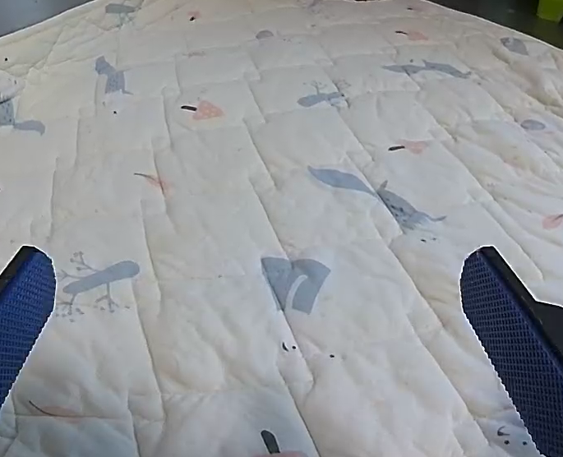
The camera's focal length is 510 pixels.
### Does the camera see the spot at (549, 113) from a shorter distance than the spot at (332, 399)? Reply YES or NO.
NO.

### Does the camera see the spot at (328, 9) from a shorter distance than the spot at (299, 281)? Reply YES or NO.
NO.

### Does the camera see the spot at (308, 162) from a shorter distance than the spot at (196, 279)? Reply YES or NO.
NO.

### what is distance between the spot at (549, 113) and the spot at (299, 281)
No need to be exact.
296 mm.

### How far are the spot at (196, 279) and the spot at (328, 9) from each other? No need to be exact.
427 mm.

### Estimate the distance from the camera to the spot at (418, 290). No need to be exact.
290 mm.

